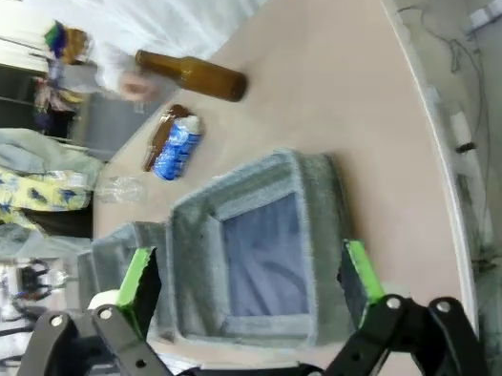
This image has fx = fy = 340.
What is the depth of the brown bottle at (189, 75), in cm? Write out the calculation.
Physical span ≈ 5.1 cm
Endpoints: (186, 89), (195, 58)
Span in pixels = √((195 - 186)² + (89 - 58)²) = 32 px
Depth = focal length × physical span / span in pixels = 340 × 5.1 / 32 = 54.2 cm
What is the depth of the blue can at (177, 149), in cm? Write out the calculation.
Physical span ≈ 14.3 cm
Endpoints: (163, 179), (194, 116)
Span in pixels = √((194 - 163)² + (179 - 116)²) = 70 px
Depth = focal length × physical span / span in pixels = 340 × 14.3 / 70 = 69.5 cm
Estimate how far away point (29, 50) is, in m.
4.432
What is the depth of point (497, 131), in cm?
92.8
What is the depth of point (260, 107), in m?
0.540
